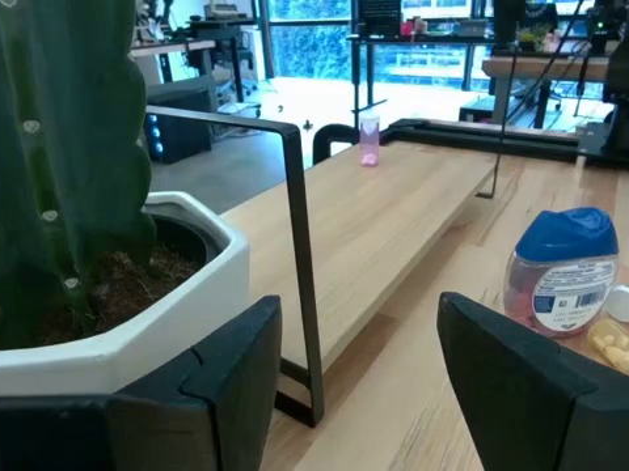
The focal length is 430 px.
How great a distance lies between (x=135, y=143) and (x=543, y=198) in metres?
0.522

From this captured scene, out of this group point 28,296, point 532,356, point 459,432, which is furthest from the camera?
point 459,432

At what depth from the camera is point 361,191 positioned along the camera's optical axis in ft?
1.516

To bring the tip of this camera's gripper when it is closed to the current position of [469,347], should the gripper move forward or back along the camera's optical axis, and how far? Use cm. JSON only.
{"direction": "back", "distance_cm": 2.4}

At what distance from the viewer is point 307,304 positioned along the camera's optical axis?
0.215 metres

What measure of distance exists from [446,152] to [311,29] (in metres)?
3.946

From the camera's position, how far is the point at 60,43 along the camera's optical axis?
0.126m

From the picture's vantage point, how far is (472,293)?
0.366 meters

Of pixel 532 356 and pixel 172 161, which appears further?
pixel 172 161

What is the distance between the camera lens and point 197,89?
11.446 ft

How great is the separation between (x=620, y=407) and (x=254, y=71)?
15.589 ft

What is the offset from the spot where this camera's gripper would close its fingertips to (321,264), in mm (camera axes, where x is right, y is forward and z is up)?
(-6, 225, -3)

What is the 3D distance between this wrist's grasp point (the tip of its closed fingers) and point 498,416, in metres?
0.042

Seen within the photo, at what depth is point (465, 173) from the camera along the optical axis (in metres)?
0.493

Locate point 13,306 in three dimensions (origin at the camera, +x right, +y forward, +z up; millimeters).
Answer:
(-107, 151, -26)

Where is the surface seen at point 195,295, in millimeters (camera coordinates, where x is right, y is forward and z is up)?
(-41, 148, -21)

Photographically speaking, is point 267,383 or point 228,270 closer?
point 267,383

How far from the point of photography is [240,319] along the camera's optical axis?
0.089 m

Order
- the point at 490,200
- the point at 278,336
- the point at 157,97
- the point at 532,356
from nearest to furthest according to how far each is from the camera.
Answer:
the point at 532,356 → the point at 278,336 → the point at 490,200 → the point at 157,97

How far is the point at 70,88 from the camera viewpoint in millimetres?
132

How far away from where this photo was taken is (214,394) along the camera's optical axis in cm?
6.0

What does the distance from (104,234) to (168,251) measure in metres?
0.043

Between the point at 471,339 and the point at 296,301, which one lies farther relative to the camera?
the point at 296,301

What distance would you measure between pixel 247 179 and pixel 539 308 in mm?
2658

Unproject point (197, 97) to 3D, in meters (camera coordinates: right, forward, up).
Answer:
(-0.963, 3.509, 1.137)

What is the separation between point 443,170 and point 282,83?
4.558 m

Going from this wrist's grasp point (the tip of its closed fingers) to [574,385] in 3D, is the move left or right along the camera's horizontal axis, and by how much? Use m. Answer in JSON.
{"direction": "right", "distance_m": 0.025}
